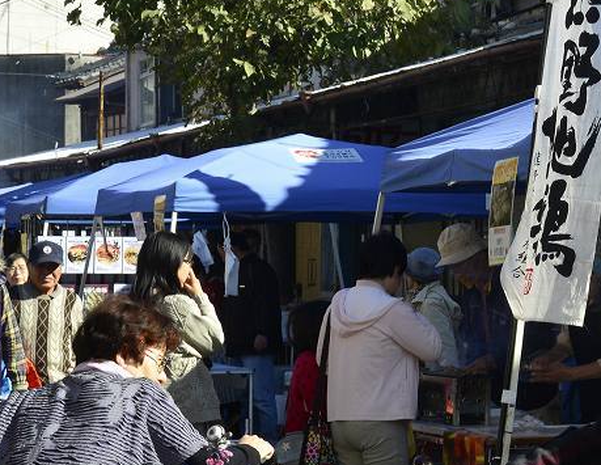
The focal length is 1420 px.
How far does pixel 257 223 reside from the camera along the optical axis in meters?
21.5

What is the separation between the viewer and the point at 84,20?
56.4m

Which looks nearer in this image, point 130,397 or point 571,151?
point 130,397

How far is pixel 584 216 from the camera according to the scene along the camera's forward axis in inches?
231

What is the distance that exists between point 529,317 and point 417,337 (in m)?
1.37

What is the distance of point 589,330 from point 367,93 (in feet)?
36.6

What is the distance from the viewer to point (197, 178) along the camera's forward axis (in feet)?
41.0

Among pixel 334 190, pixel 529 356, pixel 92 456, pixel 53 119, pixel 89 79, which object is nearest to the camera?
pixel 92 456

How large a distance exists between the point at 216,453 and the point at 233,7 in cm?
1173

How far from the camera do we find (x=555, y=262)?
19.5 ft

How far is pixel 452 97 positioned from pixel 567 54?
11.5 metres

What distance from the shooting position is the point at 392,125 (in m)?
19.1

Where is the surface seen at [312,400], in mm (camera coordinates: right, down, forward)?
(66, 935, 7896)

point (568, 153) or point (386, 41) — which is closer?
point (568, 153)

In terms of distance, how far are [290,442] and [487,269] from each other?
7.22 ft

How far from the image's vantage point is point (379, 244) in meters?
7.45

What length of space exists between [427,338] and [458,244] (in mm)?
1880

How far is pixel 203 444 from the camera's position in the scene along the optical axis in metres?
4.29

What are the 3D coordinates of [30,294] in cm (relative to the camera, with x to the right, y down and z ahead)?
(-182, 42, 967)

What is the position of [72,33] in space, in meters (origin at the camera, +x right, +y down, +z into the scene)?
(-8.70, -7.60, 54.81)

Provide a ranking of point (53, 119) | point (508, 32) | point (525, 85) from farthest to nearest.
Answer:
point (53, 119) → point (508, 32) → point (525, 85)

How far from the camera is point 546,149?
6012 millimetres

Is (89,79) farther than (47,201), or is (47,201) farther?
(89,79)
